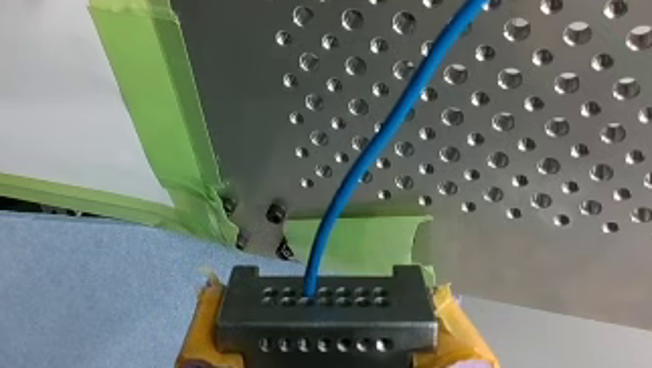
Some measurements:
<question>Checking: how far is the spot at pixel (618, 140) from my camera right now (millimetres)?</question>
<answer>Roughly 243 millimetres.</answer>
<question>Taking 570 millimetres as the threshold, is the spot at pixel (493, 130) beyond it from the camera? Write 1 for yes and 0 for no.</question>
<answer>0</answer>
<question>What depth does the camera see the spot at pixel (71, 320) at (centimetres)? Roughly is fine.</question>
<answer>46 centimetres from the camera.</answer>
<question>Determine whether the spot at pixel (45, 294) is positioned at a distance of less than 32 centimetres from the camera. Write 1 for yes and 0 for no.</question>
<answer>0</answer>
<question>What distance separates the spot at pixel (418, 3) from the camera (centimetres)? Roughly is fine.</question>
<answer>23 centimetres, roughly.</answer>
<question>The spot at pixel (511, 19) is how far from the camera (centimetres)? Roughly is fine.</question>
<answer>Its depth is about 22 centimetres.</answer>
